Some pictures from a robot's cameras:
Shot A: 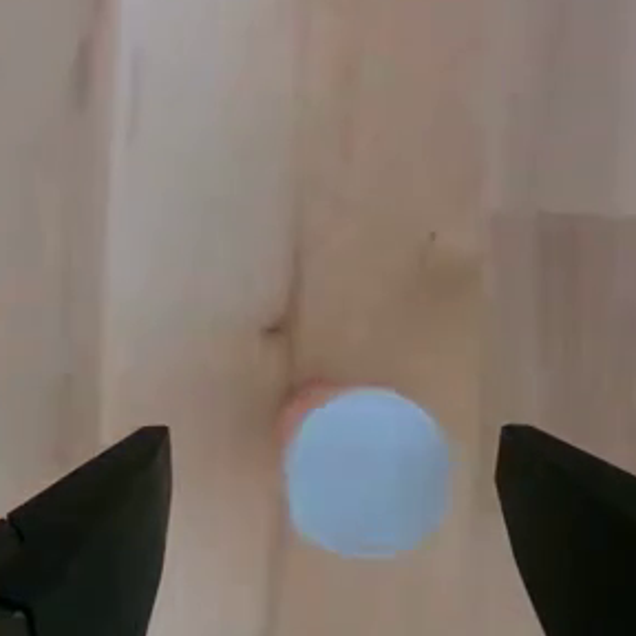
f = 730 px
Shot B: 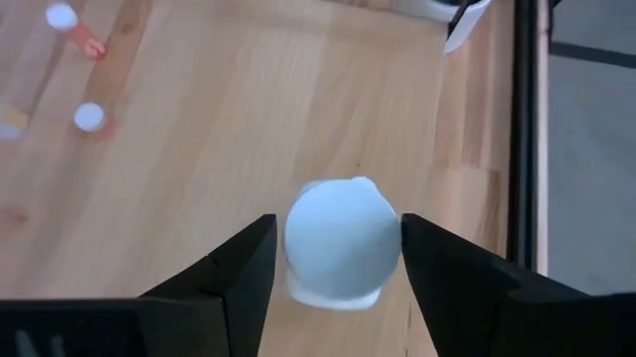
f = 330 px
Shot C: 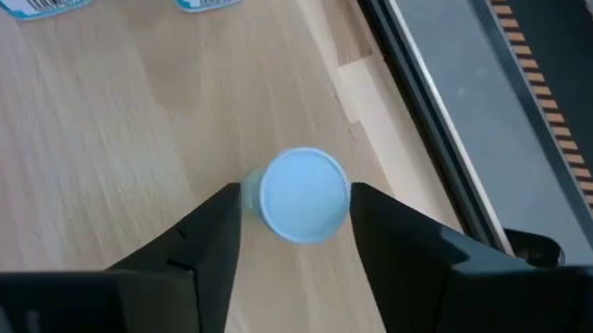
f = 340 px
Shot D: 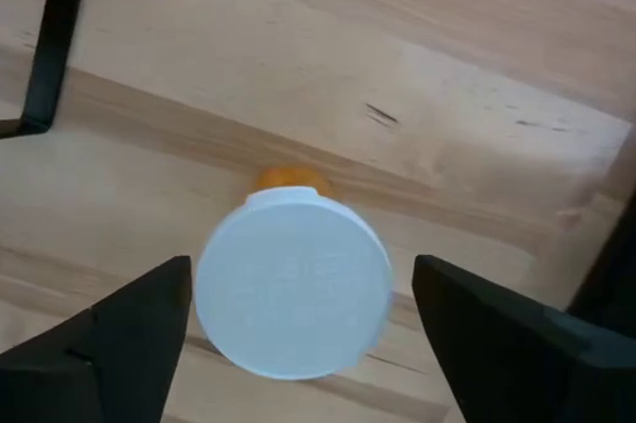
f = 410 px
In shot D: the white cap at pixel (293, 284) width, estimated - 1.7 inches
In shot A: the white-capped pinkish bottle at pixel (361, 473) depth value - 4.4 inches
